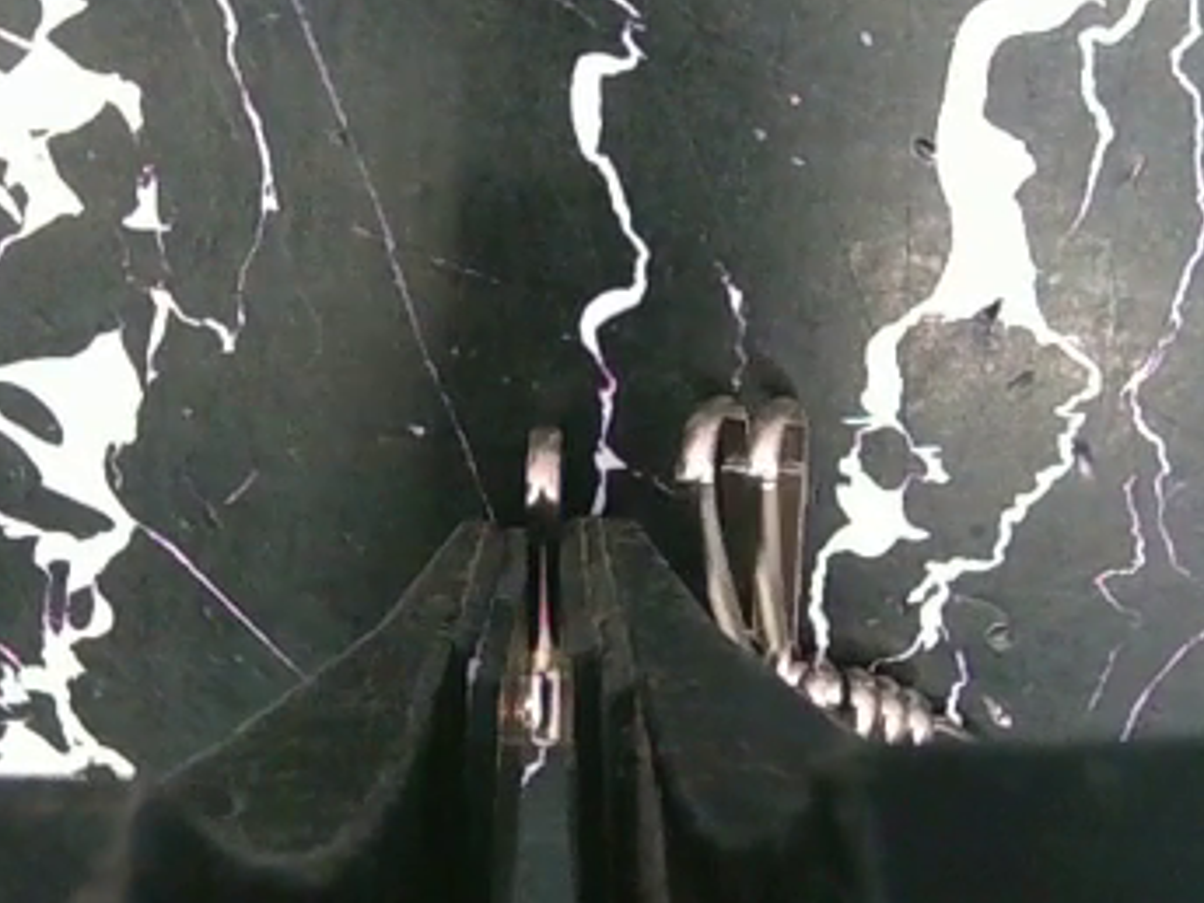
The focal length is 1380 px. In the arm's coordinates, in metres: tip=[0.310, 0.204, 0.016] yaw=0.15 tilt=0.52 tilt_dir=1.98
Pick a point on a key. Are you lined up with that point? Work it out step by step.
Key: pixel (544, 467)
Spot straight below the gripper: (503, 512)
Error right in the picture ≈ 0.004 m
Error up in the picture ≈ 0.006 m
Picture right, in the arm's axes = (cos(yaw), sin(yaw)) = (cos(0.15), sin(0.15)) = (0.989, 0.149)
Picture up, in the arm's axes = (-sin(yaw), cos(yaw)) = (-0.149, 0.989)
Move = error right * picture right + error up * picture up = 0.004 * (0.989, 0.149) + 0.006 * (-0.149, 0.989) = (0.003, 0.007) m
Target = tip + move = (0.310, 0.204) + (0.003, 0.007) = (0.313, 0.211) m
Length of the move = sqrt(0.003^2 + 0.007^2) = 0.008 m
Lined up (within 0.02 m)? 0.008 < 0.02, so yes
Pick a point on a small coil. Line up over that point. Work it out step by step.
Small coil: pixel (743, 509)
Spot straight below the gripper: (503, 512)
Error right in the picture ≈ 0.026 m
Error up in the picture ≈ 0.002 m
Picture right, in the arm's axes = (cos(yaw), sin(yaw)) = (cos(0.15), sin(0.15)) = (0.989, 0.149)
Picture up, in the arm's axes = (-sin(yaw), cos(yaw)) = (-0.149, 0.989)
Move = error right * picture right + error up * picture up = 0.026 * (0.989, 0.149) + 0.002 * (-0.149, 0.989) = (0.025, 0.006) m
Target = tip + move = (0.310, 0.204) + (0.025, 0.006) = (0.335, 0.210) m
Length of the move = sqrt(0.025^2 + 0.006^2) = 0.026 m
Already lined up (within 0.02 m)? 0.026 >= 0.02, so no
